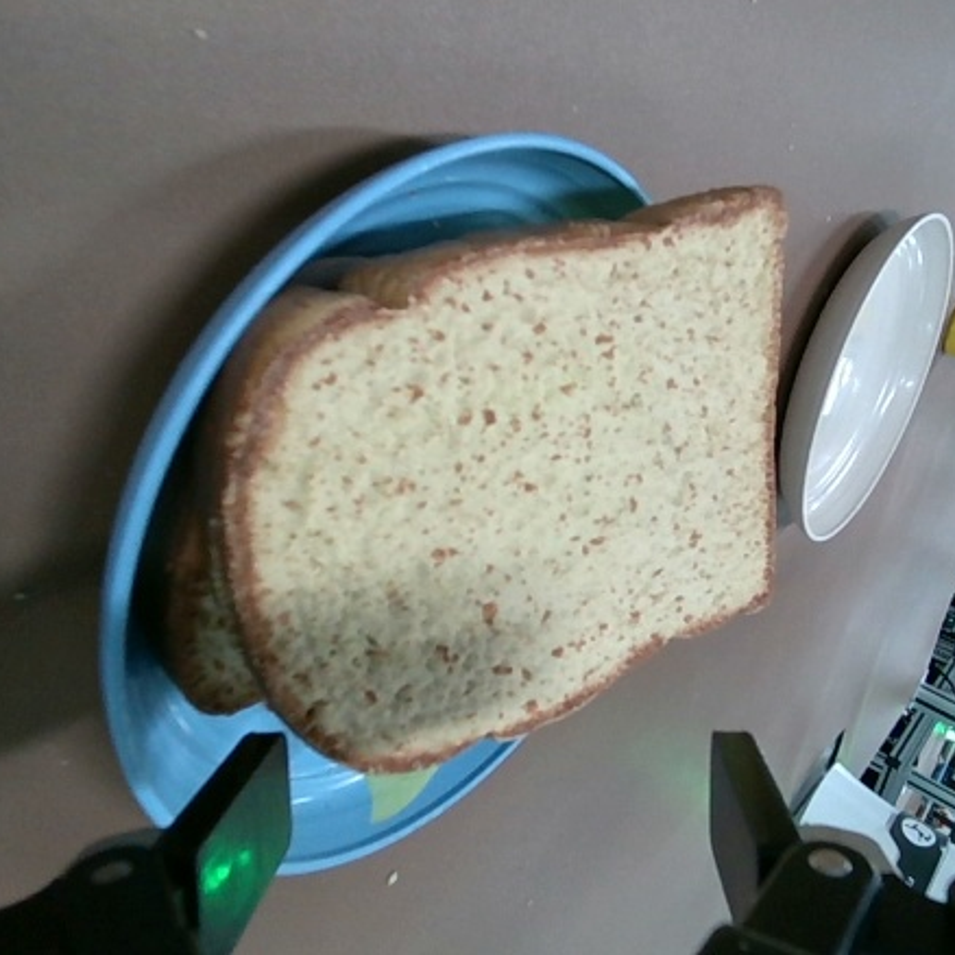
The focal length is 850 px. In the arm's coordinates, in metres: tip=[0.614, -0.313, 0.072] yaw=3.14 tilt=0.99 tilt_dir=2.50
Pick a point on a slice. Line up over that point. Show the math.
Slice: at (496, 469)
Going straight down, the gripper lands at: (412, 695)
Gap right in the picture ≈ 0.034 m
Gap up in the picture ≈ 0.037 m
Picture right, in the arm's axes = (cos(yaw), sin(yaw)) = (cos(3.14), sin(3.14)) = (-1.000, 0.002)
Picture up, in the arm's axes = (-sin(yaw), cos(yaw)) = (-0.002, -1.000)
Move = gap right × picture right + gap up × picture up = 0.034 × (-1.000, 0.002) + 0.037 × (-0.002, -1.000) = (-0.034, -0.037) m
Target = tip + move = (0.614, -0.313) + (-0.034, -0.037) = (0.580, -0.350) m
Length of the move = √((-0.034)² + (-0.037)²) = 0.050 m
Lined up before moving (within 0.02 m)? 0.050 ≥ 0.02, so no
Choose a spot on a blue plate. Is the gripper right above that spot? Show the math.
Blue plate: at (506, 179)
Going straight down, the gripper lands at: (412, 695)
Gap right in the picture ≈ 0.087 m
Gap up in the picture ≈ 0.078 m
Picture right, in the arm's axes = (cos(yaw), sin(yaw)) = (cos(3.14), sin(3.14)) = (-1.000, 0.002)
Picture up, in the arm's axes = (-sin(yaw), cos(yaw)) = (-0.002, -1.000)
Move = gap right × picture right + gap up × picture up = 0.087 × (-1.000, 0.002) + 0.078 × (-0.002, -1.000) = (-0.087, -0.078) m
Target = tip + move = (0.614, -0.313) + (-0.087, -0.078) = (0.527, -0.391) m
Length of the move = √((-0.087)² + (-0.078)²) = 0.117 m
Lined up (within 0.02 m)? 0.117 ≥ 0.02, so no
